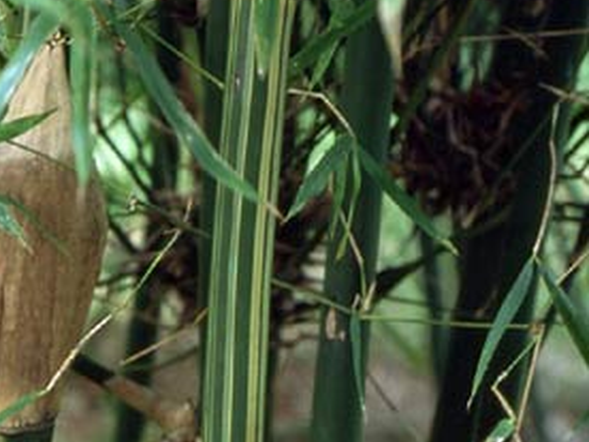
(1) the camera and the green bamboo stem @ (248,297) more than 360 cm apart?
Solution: No.
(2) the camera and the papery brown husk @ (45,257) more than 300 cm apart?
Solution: No.
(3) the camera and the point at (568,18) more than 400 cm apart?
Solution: No.
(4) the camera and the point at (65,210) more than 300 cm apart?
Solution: No.
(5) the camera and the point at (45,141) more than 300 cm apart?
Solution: No.
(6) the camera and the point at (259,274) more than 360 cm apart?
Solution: No.
